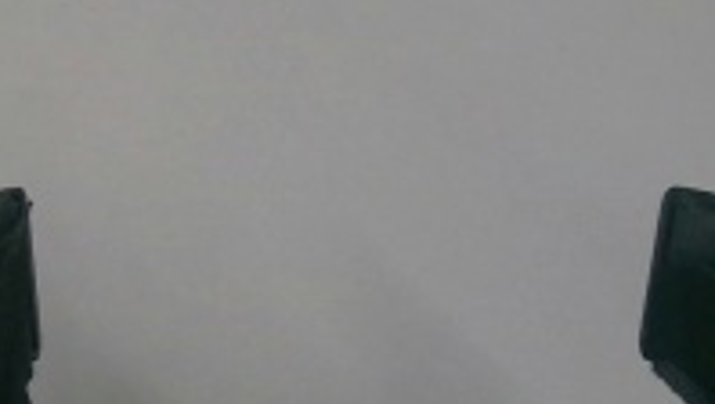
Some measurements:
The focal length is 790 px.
How far is point x=250, y=91 from me, looking through this camera? Measure in millimeters.

193 mm

Give me the range from the camera to point x=52, y=261. Measure in millimeters.

144 mm

how about point x=225, y=124, is it farther than 90 mm from the camera
(Y/N)

Y

Tell me if point x=225, y=330 is beyond 400 mm from the camera. (Y/N)

N

Pick the nearer of point x=637, y=297 and point x=128, y=394.

point x=128, y=394

Camera distance of point x=171, y=110? Measure in millimeters.

179 mm

how far away is point x=52, y=261 from point x=225, y=330
Measure in millimeters.

36 mm

